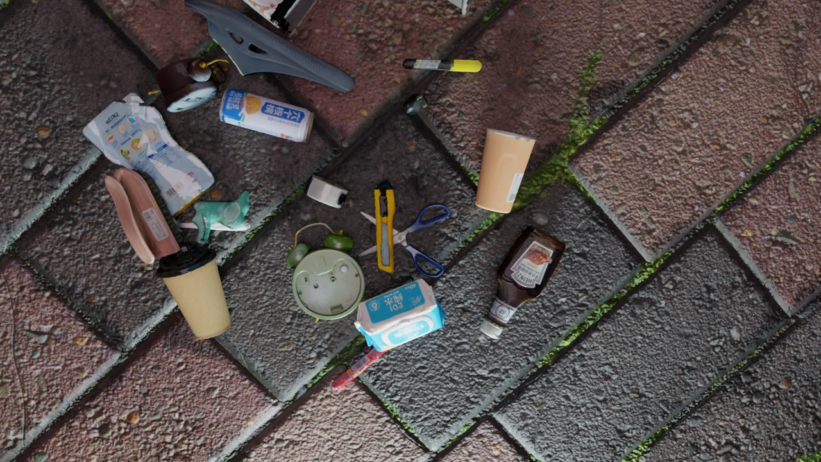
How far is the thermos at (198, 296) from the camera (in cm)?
93.4
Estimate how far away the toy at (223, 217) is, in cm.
93.5
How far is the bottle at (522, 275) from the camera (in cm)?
98.0
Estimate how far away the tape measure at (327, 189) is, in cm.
92.5
